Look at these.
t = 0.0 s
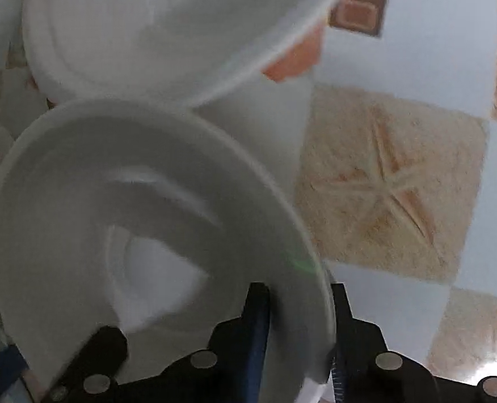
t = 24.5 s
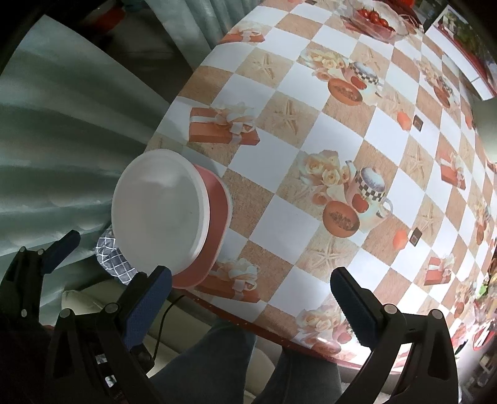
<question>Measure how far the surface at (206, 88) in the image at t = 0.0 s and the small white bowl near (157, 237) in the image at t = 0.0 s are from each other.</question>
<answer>67 millimetres.</answer>
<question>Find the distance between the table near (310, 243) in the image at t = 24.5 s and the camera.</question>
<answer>225 millimetres.</answer>
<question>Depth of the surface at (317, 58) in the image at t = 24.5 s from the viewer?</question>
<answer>202 millimetres.</answer>
